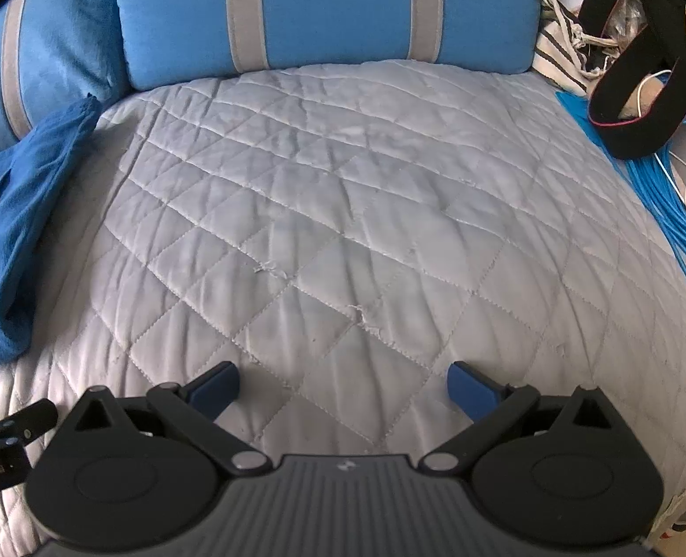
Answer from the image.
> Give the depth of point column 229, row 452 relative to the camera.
0.057 m
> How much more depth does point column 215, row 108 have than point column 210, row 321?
0.137 m
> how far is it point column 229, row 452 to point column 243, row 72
0.430 m
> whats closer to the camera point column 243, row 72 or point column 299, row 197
point column 299, row 197
